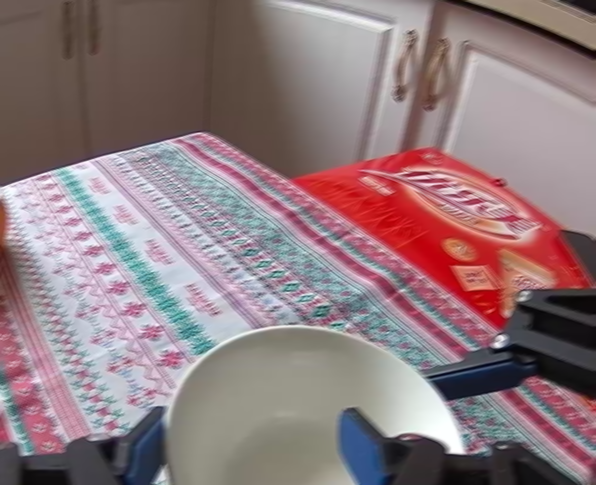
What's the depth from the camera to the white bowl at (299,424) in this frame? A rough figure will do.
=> 18 cm
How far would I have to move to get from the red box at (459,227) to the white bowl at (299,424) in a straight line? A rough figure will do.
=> 40 cm
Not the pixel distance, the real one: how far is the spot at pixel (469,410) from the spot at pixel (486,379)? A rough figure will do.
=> 13 cm
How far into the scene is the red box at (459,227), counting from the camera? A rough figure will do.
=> 51 cm
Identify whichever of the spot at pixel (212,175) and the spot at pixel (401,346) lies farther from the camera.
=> the spot at pixel (212,175)
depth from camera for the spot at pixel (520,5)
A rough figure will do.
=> 55 cm
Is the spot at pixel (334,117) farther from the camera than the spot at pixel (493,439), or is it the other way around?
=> the spot at pixel (334,117)
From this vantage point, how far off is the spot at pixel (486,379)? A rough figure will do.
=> 17 cm
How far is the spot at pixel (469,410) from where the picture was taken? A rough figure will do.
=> 28 cm
